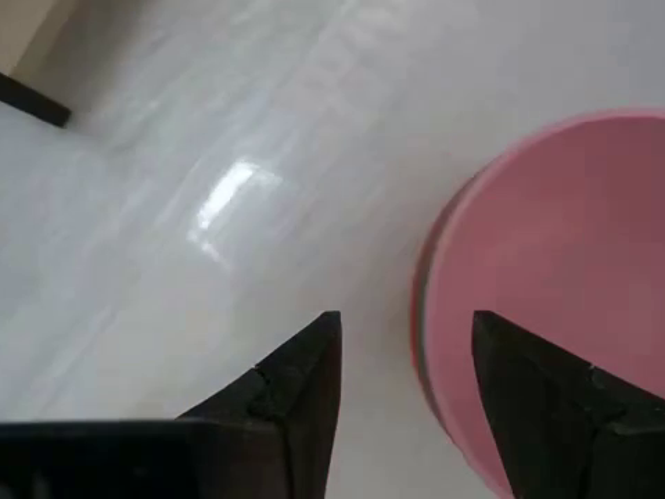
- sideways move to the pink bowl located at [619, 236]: right 11 centimeters
